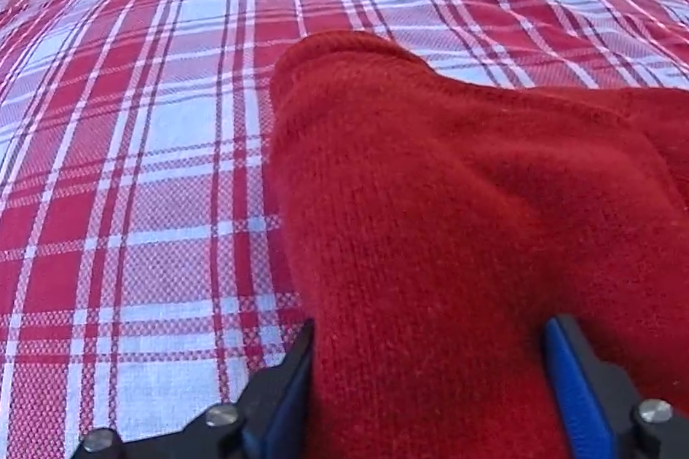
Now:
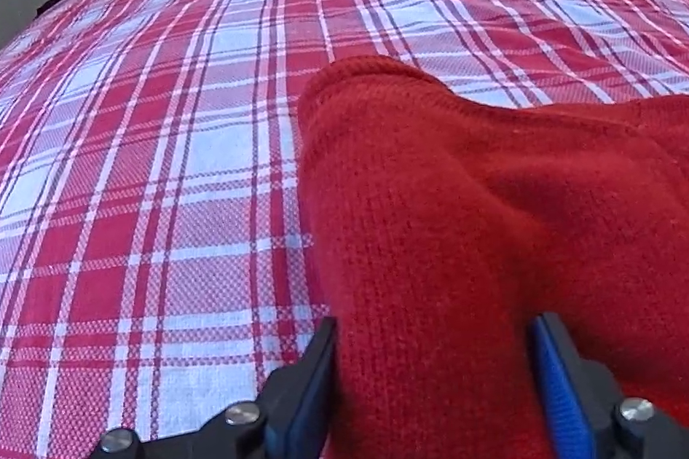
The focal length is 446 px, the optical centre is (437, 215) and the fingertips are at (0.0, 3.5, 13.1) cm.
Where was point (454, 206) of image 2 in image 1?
[442, 202]
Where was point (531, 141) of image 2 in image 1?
[519, 123]
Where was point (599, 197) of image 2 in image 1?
[598, 188]
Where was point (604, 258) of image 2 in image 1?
[604, 254]
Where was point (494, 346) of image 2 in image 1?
[487, 349]
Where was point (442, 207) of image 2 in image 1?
[429, 203]
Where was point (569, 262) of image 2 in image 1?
[568, 254]
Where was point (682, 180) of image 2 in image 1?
[671, 180]
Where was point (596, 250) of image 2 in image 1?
[595, 246]
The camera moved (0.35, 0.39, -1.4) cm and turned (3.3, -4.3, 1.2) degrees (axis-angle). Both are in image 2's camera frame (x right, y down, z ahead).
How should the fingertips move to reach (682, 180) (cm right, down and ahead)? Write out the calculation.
Same point in image 1: (671, 180)
Lens distortion: too large to triangulate
Depth: about 17.5 cm
Right of the camera: about 10.8 cm
Down from the camera: about -1.6 cm
From the fingertips = (right, down, depth) - fingertips = (10.8, -1.6, 17.5) - (0.0, 3.5, 13.1) = (10.8, -5.1, 4.4) cm
Between the fingers? no
